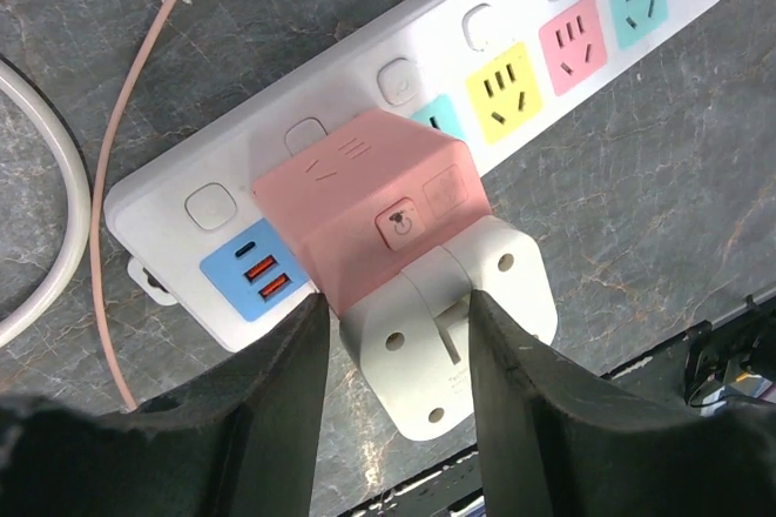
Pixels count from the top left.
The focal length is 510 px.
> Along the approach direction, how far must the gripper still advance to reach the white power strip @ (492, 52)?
11.0 centimetres.
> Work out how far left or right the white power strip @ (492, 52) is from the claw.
4.0 centimetres to the right.
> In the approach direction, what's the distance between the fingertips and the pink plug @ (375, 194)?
1.7 centimetres.
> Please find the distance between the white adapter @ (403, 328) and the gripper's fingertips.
1.1 centimetres.
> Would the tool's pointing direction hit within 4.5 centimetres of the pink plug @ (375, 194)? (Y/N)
Y.
